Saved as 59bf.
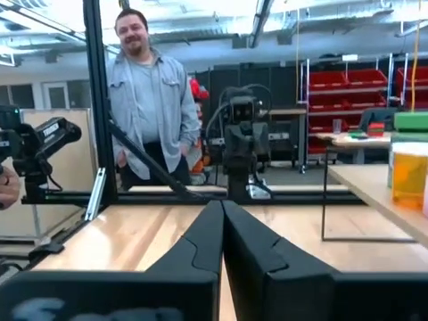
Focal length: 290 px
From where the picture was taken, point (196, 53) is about 4.6 m away.
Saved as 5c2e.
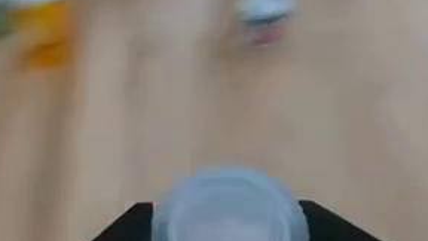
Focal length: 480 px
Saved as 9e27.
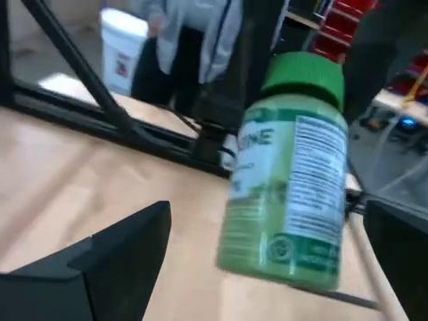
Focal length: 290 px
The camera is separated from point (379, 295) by 0.2 m.
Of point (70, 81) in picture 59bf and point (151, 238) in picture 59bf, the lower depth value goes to point (151, 238) in picture 59bf.
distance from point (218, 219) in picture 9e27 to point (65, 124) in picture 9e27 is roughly 0.3 m
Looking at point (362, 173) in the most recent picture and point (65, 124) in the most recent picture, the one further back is point (362, 173) in the most recent picture.
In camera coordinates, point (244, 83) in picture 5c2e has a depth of 0.4 m.
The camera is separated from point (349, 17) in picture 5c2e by 0.5 m.
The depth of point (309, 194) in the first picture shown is 0.8 m.
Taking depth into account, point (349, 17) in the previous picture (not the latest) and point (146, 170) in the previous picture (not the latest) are 0.3 m apart.
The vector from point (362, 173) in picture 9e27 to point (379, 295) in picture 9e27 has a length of 2.7 m.
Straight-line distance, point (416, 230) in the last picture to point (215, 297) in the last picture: 0.3 m.
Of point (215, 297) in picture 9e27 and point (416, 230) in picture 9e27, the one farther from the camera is point (215, 297) in picture 9e27.
